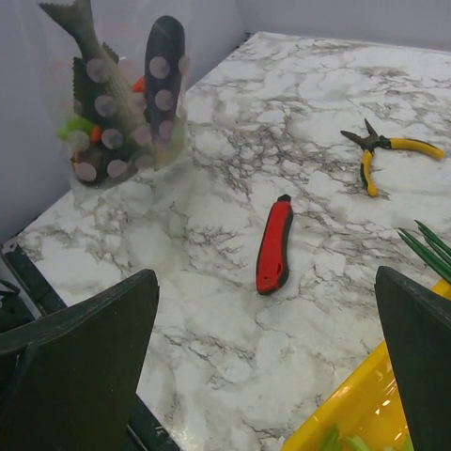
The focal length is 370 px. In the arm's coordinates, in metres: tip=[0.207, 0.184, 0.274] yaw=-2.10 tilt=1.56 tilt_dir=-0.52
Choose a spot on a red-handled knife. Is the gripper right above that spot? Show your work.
Red-handled knife: pixel (272, 265)
Where the gripper would land: (341, 401)
Offset right in the image ≈ -0.070 m
Offset up in the image ≈ 0.170 m
Image right, in the arm's axes = (cos(yaw), sin(yaw)) = (cos(-2.10), sin(-2.10)) = (-0.505, -0.863)
Image up, in the arm's axes = (-sin(yaw), cos(yaw)) = (0.863, -0.505)
Move = offset right · image right + offset up · image up = -0.070 · (-0.505, -0.863) + 0.170 · (0.863, -0.505) = (0.182, -0.025) m
New position = tip + move = (0.207, 0.184) + (0.182, -0.025) = (0.389, 0.159) m
Length of the move = √(0.182² + (-0.025)²) = 0.184 m
Lined up (within 0.02 m)? 0.184 ≥ 0.02, so no
